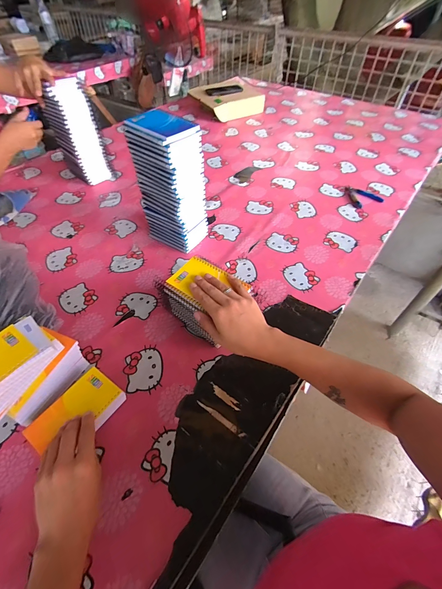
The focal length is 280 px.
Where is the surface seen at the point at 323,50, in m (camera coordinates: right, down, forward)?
(0.545, -1.305, 1.475)

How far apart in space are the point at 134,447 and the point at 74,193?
0.840 m

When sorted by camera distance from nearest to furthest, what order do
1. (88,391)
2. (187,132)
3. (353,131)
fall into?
(88,391) < (187,132) < (353,131)

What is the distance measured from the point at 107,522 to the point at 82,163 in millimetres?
939

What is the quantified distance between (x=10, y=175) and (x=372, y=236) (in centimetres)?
125.8

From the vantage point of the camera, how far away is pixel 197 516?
1.273 feet

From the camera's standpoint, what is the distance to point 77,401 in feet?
1.463

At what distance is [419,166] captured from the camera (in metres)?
0.994

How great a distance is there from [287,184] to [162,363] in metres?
0.730

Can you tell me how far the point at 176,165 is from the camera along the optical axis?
0.552 meters

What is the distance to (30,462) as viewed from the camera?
16.97 inches

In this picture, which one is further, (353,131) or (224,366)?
(353,131)

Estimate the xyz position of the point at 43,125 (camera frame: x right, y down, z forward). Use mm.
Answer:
(-531, -504, 825)

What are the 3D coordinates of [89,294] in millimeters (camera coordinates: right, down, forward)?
(-306, -1, 644)

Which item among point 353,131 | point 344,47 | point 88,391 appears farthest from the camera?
point 344,47

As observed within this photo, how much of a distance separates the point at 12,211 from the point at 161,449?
84.3cm

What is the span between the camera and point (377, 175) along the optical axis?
38.41 inches

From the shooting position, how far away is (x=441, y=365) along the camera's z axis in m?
1.608

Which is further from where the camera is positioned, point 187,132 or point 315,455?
point 315,455

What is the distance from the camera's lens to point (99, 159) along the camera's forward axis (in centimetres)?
92.3

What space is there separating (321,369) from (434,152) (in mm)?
1200

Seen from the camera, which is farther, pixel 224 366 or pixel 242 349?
pixel 224 366

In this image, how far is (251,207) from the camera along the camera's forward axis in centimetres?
85.1
